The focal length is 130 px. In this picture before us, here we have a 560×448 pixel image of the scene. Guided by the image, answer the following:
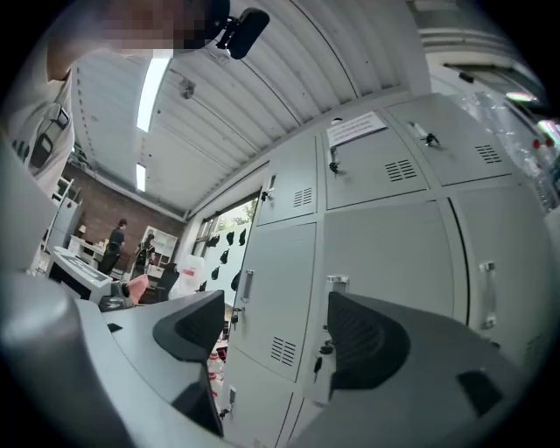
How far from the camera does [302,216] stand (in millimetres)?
397

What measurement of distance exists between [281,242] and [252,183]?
6.158 ft

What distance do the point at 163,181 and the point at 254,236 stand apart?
11.818 ft

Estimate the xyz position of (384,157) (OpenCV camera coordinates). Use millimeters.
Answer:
(298, -189, 281)

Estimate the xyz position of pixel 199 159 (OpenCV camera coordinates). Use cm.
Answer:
(-139.1, -119.7, 202.3)

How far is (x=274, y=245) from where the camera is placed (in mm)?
425

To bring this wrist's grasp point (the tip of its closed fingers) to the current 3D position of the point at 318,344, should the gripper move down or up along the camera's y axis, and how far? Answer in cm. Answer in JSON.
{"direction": "down", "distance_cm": 19.7}

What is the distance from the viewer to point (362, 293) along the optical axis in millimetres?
212

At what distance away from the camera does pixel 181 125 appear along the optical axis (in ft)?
4.555

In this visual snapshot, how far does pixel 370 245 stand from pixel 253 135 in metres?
1.931

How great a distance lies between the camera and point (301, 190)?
44.8 centimetres

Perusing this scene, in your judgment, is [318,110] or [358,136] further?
[318,110]

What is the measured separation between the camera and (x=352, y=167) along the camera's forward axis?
34.4cm

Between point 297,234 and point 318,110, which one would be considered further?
point 318,110

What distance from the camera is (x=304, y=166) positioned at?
49.4cm

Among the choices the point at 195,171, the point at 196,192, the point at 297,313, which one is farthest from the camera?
the point at 196,192

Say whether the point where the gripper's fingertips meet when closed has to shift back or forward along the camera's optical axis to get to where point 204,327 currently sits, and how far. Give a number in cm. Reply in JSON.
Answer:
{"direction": "back", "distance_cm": 5.0}

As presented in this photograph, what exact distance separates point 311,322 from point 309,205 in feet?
1.038

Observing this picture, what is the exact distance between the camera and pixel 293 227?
0.403m

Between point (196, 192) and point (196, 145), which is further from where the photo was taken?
point (196, 192)

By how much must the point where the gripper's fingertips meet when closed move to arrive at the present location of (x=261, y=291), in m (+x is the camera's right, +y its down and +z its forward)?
(-0.040, 0.147, 0.272)

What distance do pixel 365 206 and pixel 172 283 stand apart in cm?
272.9

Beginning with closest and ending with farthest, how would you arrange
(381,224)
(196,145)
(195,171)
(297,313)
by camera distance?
(381,224) < (297,313) < (196,145) < (195,171)

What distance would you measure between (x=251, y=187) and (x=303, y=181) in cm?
186.5

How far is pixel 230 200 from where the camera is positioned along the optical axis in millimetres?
2648

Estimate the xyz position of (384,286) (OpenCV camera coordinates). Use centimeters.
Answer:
(19.9, 11.1, 19.2)

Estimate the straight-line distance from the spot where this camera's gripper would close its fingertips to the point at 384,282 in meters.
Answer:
0.232
